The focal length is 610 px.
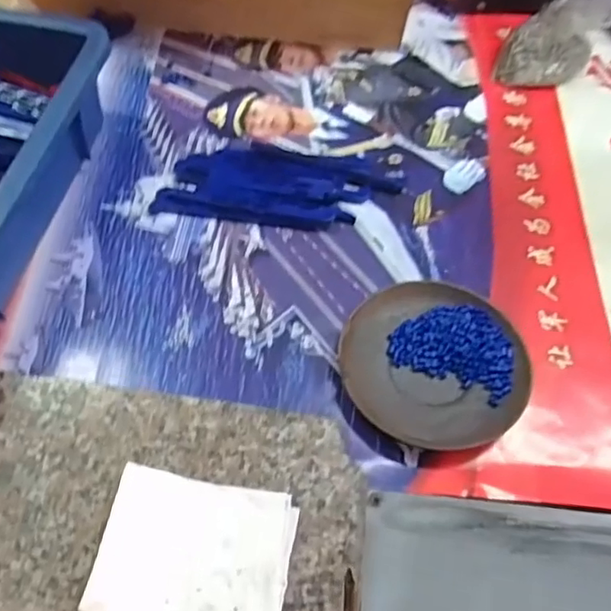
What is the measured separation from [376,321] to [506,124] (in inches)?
9.25

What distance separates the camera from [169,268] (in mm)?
427

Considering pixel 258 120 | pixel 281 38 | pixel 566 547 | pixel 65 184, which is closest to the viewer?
pixel 566 547

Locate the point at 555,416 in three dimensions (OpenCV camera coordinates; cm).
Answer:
(15.5, 6.9, 38.7)

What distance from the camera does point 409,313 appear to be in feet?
1.34

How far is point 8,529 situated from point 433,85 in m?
0.47

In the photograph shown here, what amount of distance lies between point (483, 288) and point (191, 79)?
303 mm

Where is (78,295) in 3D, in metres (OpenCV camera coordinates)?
(-0.155, -0.007, 0.410)

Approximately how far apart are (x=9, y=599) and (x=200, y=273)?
0.23 meters

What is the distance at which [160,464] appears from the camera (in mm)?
327

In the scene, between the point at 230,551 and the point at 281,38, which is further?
the point at 281,38

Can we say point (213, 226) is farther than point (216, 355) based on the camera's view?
Yes

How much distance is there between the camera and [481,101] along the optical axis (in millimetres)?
539

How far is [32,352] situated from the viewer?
15.15 inches

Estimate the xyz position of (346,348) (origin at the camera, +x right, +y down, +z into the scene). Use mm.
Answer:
(25, 28, 383)

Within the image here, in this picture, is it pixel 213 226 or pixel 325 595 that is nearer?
pixel 325 595

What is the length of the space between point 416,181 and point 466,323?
0.14 m

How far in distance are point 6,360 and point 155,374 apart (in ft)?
0.32

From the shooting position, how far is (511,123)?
0.53m

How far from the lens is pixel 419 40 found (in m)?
0.58

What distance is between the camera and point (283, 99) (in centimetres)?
52.6

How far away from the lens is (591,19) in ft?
1.72

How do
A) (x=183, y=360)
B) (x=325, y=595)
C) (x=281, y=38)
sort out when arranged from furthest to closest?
1. (x=281, y=38)
2. (x=183, y=360)
3. (x=325, y=595)
